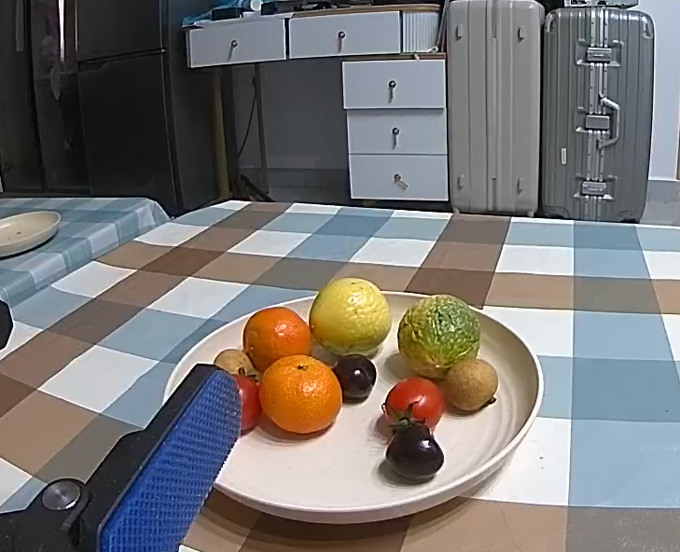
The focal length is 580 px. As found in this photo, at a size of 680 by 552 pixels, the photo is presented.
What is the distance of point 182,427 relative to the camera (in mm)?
95

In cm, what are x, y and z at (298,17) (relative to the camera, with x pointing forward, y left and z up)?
(182.9, 17.3, 87.6)

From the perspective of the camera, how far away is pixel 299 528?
235mm

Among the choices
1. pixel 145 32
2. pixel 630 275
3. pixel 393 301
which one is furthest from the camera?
pixel 145 32

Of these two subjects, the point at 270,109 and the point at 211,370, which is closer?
the point at 211,370

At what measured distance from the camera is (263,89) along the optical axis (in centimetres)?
246.2

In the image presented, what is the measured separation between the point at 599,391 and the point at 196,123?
7.310 feet

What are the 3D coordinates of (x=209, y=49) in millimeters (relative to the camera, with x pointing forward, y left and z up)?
(1966, 516, 808)

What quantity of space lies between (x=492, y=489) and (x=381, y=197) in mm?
1806

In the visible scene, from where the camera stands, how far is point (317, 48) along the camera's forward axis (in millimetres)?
1851

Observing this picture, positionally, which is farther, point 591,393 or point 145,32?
point 145,32

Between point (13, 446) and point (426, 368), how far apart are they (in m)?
0.251

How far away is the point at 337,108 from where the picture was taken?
2.389m

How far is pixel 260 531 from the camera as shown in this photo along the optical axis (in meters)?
0.235

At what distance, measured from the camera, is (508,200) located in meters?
1.835

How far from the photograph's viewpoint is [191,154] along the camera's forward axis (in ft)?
7.470

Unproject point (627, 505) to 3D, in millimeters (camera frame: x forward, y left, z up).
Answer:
(214, -119, -105)

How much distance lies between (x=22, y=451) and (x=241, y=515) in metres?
0.146

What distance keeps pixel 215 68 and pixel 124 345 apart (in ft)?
6.857

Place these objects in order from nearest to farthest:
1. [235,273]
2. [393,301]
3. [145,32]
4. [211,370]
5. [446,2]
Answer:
1. [211,370]
2. [393,301]
3. [235,273]
4. [446,2]
5. [145,32]

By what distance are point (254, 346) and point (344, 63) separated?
1.707 m

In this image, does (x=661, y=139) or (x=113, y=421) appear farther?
(x=661, y=139)

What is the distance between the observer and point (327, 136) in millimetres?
2461
